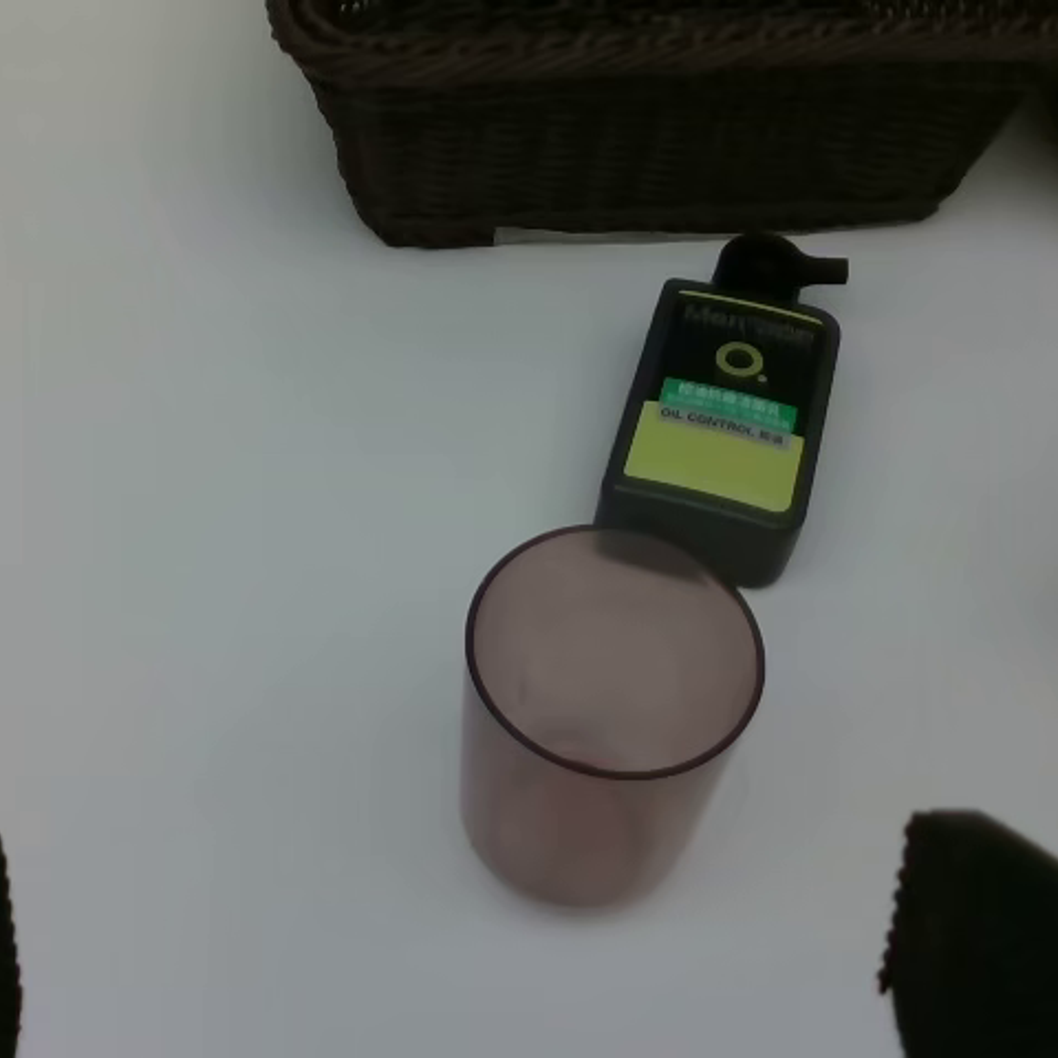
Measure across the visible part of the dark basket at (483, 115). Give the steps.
True span ≈ 24.5 cm
Edges: (331, 123), (1001, 123)
Span in the image = 1001 - 331 = 670 px
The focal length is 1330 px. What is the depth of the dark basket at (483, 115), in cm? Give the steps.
Depth = focal length · true span / span in the image = 1330 · 24.5 / 670 = 48.6 cm
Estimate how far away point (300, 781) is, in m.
0.400
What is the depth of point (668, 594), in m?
0.335
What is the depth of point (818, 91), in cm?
47.4
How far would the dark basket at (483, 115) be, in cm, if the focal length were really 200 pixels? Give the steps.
Depth = focal length · true span / span in the image = 200 · 24.5 / 670 = 7.3 cm
